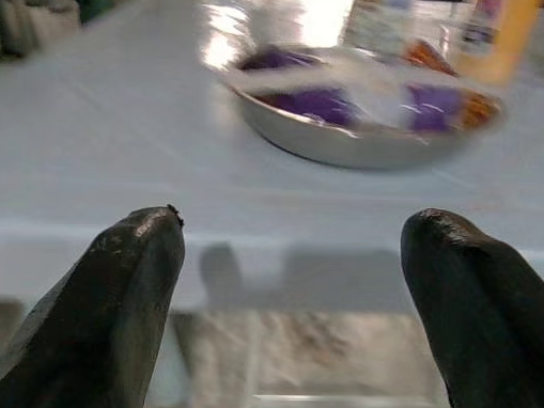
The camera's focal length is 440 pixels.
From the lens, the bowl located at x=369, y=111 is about 9 inches away.
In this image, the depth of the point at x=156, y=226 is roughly 3 inches.
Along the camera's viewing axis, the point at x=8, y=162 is 9 inches out.
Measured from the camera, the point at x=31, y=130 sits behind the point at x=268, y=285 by 3 inches.
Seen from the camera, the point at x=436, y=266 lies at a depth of 3 inches.
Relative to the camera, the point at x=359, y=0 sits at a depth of 14 inches.
